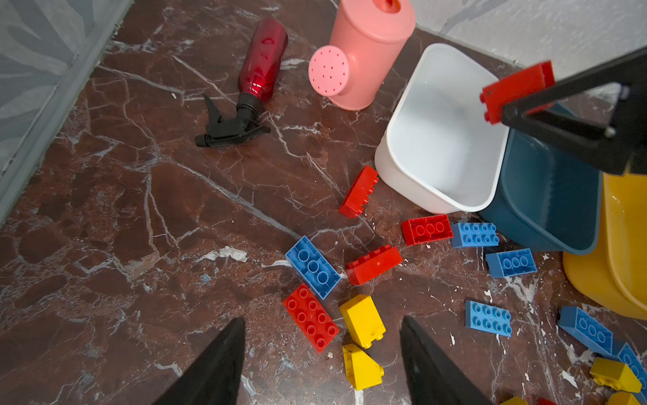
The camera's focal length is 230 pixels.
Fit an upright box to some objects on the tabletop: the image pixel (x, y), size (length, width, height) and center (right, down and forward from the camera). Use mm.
1. yellow toy brick: [362, 372], [35, 34, 31], [42, 164, 251] mm
2. yellow toy brick: [365, 325], [46, 35, 31], [42, 125, 263] mm
3. red spray bottle: [257, 77], [183, 79, 46], [-103, -146, 305] mm
4. blue toy brick: [467, 234], [63, 32, 24], [221, 46, 336] mm

